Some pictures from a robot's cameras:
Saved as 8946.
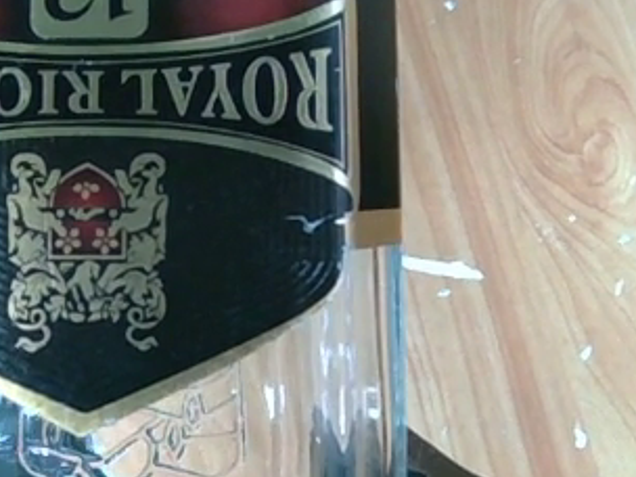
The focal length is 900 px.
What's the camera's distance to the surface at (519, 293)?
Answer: approximately 278 mm
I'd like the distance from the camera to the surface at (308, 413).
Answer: approximately 89 mm
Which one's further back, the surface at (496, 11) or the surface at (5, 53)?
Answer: the surface at (496, 11)
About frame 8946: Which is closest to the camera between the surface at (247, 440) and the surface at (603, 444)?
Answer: the surface at (247, 440)
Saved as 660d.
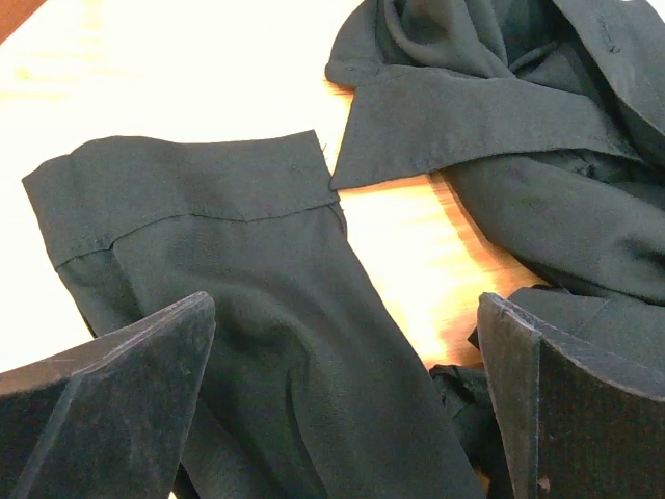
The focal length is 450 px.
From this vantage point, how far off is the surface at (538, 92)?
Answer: approximately 190 mm
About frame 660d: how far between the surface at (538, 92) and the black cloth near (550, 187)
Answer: approximately 43 mm
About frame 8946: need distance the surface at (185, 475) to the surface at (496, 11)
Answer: approximately 213 mm
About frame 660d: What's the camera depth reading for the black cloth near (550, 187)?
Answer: approximately 185 mm
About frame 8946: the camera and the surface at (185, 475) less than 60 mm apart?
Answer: no
